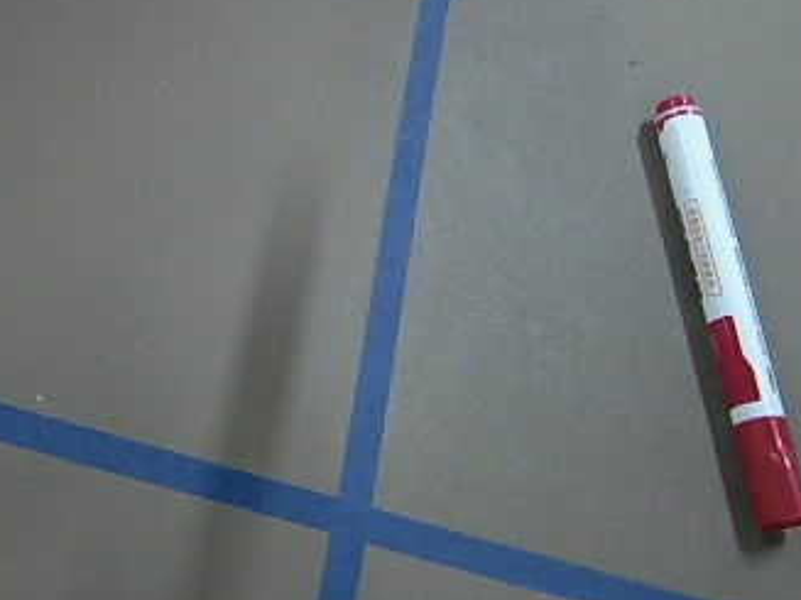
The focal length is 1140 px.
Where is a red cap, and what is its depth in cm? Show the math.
Pixel: (767, 446)
Edge pixels: (758, 420), (786, 526)
Size in the image = sqrt((786 - 758)**2 + (526 - 420)**2) = 110 px
Real size ~ 3.0 cm
Distance = focal length * real size / size in the image = 1140 * 3.0 / 110 = 31.1 cm
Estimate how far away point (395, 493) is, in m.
0.306
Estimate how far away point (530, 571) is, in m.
0.303
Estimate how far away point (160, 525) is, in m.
0.290
